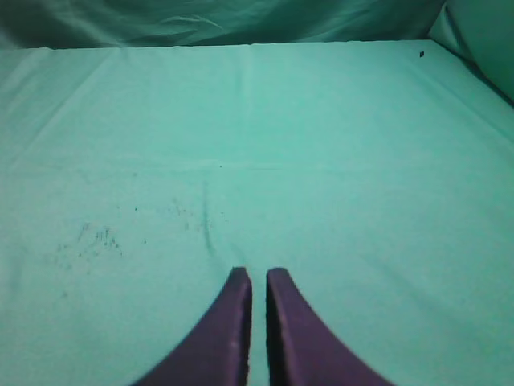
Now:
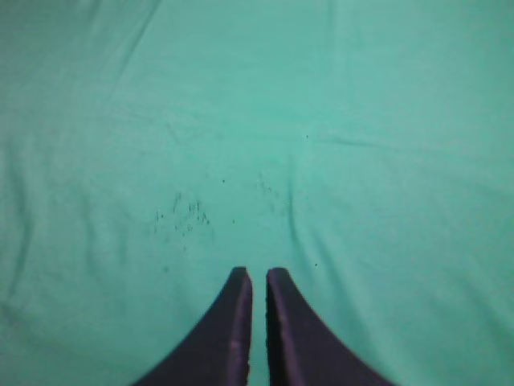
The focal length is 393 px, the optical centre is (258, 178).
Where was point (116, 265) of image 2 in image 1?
[6, 298]
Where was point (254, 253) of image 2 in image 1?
[166, 267]
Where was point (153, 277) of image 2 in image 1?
[49, 304]
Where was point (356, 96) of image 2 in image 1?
[264, 134]
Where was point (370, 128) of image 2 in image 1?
[279, 155]
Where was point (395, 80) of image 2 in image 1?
[297, 121]
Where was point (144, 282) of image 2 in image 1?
[37, 311]
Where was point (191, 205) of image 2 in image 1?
[99, 233]
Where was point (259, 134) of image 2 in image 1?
[174, 169]
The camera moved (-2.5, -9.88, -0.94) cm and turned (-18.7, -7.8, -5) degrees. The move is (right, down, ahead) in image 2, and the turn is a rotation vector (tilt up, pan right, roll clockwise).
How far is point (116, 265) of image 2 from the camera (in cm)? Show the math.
Match in image 1: (6, 298)
Lens distortion: small
Corrected for the turn = (6, 298) rotated by (18.7, 7.8, 5) degrees = (80, 145)
Disparity in y = 145 − 265 = -120 px
Pixels from centre = 145 − 178 = -33 px
Depth = (focal length × move down − pixels from centre × move ahead) ÷ disparity = (393 × (-9.88) − (-33) × (-0.94)) ÷ (-120) = (-3882.84 − 31.02) ÷ (-120) = -3913.86 ÷ (-120) = 32.6 cm
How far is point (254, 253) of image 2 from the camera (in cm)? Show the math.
Match in image 1: (166, 267)
Lens distortion: small
Corrected for the turn = (166, 267) rotated by (18.7, 7.8, 5) degrees = (221, 131)
Disparity in y = 131 − 253 = -122 px
Pixels from centre = 131 − 178 = -47 px
Depth = (focal length × move down − pixels from centre × move ahead) ÷ disparity = (393 × (-9.88) − (-47) × (-0.94)) ÷ (-122) = (-3882.84 − 44.18) ÷ (-122) = -3927.02 ÷ (-122) = 32.2 cm
